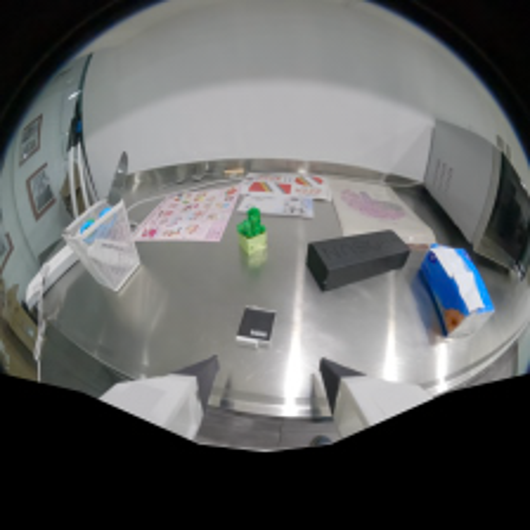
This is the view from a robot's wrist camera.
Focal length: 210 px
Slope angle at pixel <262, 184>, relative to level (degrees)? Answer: Approx. 1°.
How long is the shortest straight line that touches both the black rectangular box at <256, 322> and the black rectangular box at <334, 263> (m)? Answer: Approx. 0.071m.
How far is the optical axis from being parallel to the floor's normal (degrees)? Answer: Approx. 46°.
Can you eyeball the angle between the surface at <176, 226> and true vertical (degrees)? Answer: Approx. 90°.
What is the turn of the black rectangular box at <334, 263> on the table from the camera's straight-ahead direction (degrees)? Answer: Approx. 75°.
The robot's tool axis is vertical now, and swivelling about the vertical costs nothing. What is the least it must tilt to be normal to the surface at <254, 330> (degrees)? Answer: Approx. 1°.
